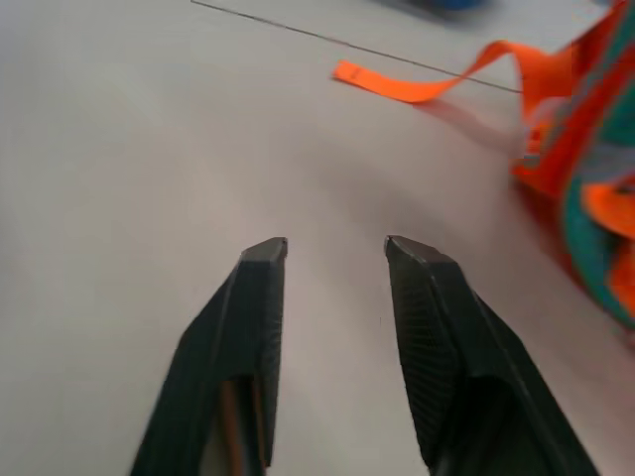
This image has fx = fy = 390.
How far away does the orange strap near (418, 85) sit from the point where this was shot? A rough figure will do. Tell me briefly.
I'd estimate 0.28 m.
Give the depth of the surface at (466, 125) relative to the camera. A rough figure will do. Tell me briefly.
It's about 0.27 m away.
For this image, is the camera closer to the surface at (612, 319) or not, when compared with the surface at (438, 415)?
no
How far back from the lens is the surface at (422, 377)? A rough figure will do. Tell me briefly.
Maybe 0.07 m.
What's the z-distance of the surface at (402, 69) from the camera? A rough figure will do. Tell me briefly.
Maybe 0.29 m.
